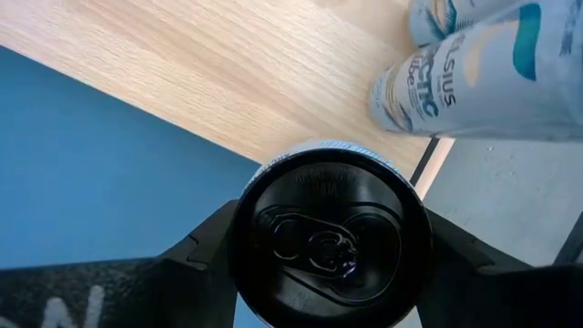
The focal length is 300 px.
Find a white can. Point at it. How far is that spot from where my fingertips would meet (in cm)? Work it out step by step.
Where the fingertips would meet: pixel (323, 215), depth ~ 10.9 cm
White can: pixel (488, 85), depth ~ 11.1 cm
Forward = object depth - fingertip depth = 11.1 - 10.9 = 0.2 cm
Right of the fingertips ~ 6.3 cm
Down from the fingertips ~ -4.9 cm
Distance = sqrt(forward**2 + right**2 + down**2) = sqrt(0.2**2 + 6.3**2 + (-4.9)**2) = 8.0 cm
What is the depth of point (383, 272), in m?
0.076
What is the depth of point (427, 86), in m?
0.150
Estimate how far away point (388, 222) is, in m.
0.076
